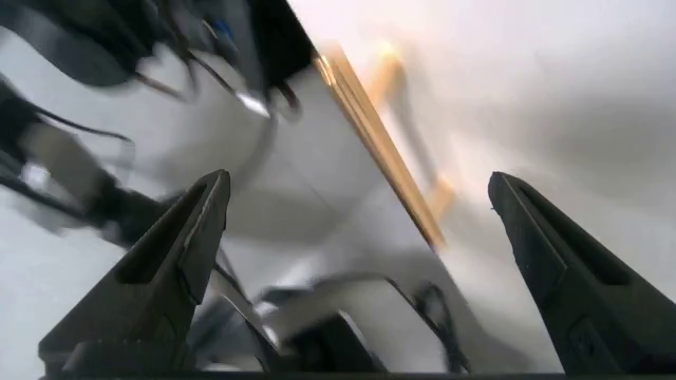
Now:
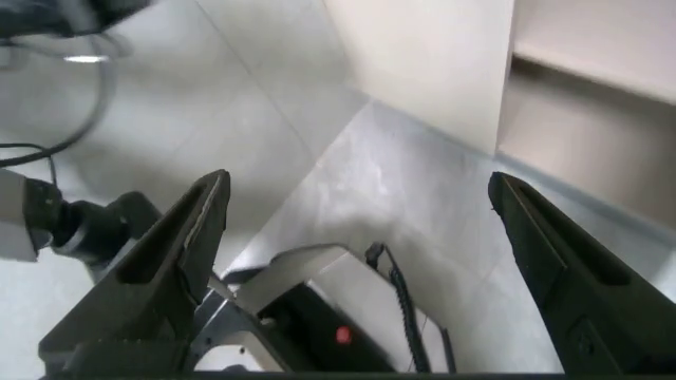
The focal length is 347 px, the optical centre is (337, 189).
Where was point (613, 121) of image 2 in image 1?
out of view
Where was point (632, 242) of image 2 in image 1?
out of view
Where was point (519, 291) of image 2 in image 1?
out of view
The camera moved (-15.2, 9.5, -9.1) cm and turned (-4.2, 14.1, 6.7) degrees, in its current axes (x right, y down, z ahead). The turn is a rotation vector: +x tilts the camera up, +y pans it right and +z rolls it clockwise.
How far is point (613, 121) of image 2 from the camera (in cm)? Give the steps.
Match in image 1: out of view, so can't triangulate
Depth ~ 68.7 cm
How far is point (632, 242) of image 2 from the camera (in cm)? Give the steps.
Match in image 1: out of view, so can't triangulate
Depth ~ 69.2 cm
